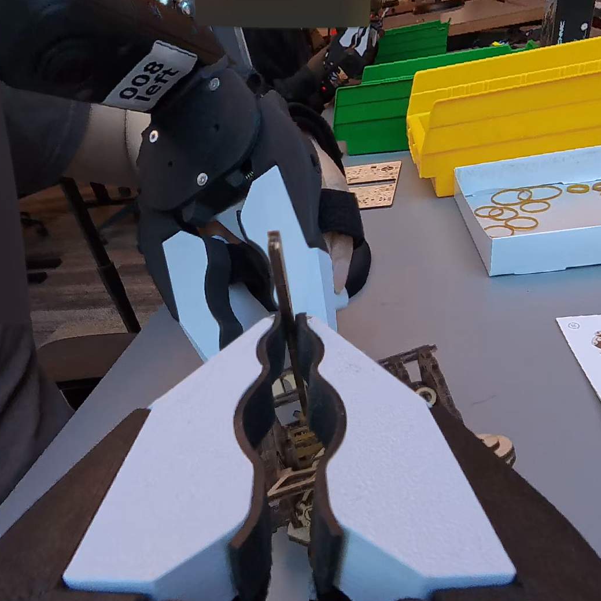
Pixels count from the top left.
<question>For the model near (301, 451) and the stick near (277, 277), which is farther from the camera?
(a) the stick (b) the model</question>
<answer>b</answer>
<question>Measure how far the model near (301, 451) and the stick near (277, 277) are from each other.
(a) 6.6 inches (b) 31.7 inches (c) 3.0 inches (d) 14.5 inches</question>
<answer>c</answer>
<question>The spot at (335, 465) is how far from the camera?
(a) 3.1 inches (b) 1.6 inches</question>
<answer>a</answer>
